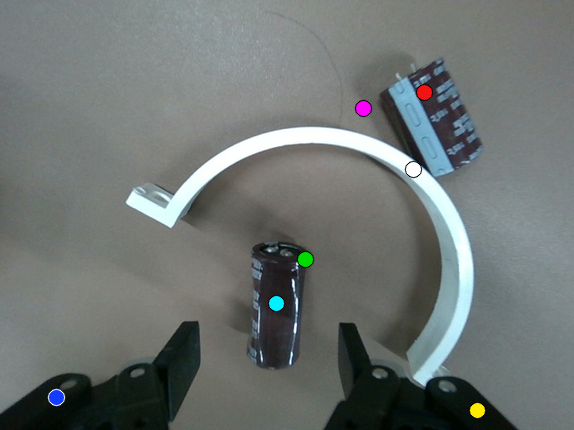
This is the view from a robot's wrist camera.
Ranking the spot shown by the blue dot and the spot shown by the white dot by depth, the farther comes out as the spot shown by the white dot.
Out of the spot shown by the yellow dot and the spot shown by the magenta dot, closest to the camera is the spot shown by the yellow dot.
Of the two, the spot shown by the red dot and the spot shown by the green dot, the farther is the spot shown by the green dot.
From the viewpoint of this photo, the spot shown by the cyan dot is 16.7cm away.
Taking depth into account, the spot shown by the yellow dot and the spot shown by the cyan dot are 9.4cm apart.
